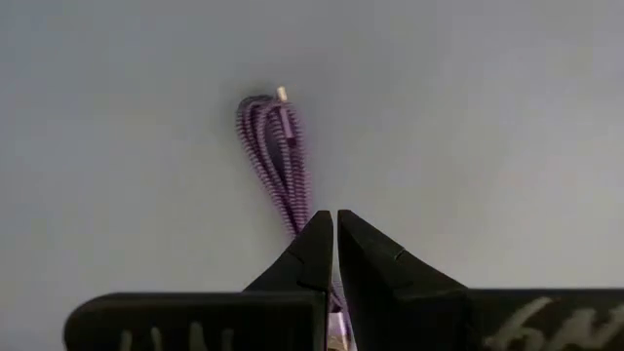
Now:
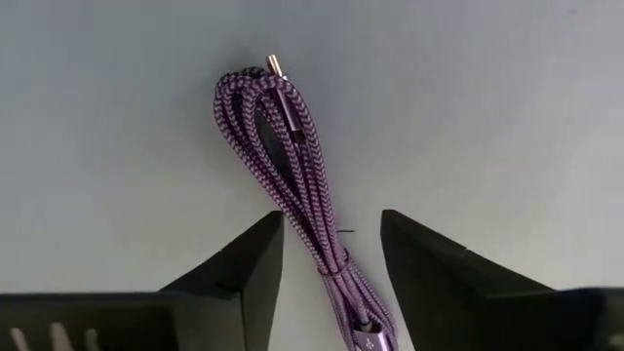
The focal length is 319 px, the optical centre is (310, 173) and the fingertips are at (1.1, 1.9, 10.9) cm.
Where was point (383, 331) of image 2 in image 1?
[341, 311]
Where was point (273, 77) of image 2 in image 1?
[280, 100]
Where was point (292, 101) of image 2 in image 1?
[291, 116]
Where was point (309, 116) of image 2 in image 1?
[301, 127]
